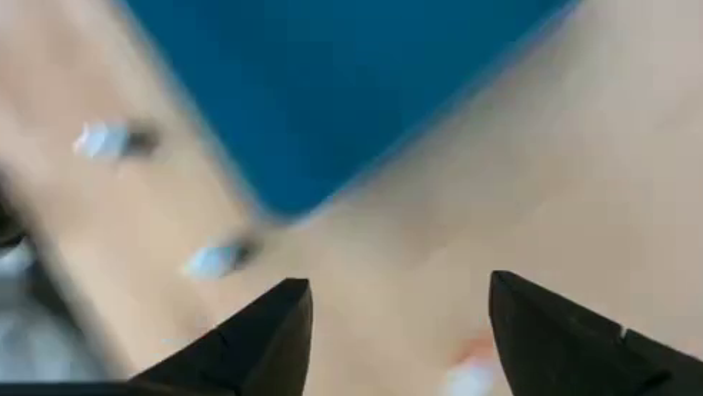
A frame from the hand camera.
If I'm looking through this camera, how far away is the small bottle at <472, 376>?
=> 255 millimeters
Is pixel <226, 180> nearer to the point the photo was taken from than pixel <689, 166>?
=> no
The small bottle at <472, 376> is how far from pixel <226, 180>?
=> 190 millimeters
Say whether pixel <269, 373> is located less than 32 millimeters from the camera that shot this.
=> no
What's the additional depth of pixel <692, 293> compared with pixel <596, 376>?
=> 147 millimeters
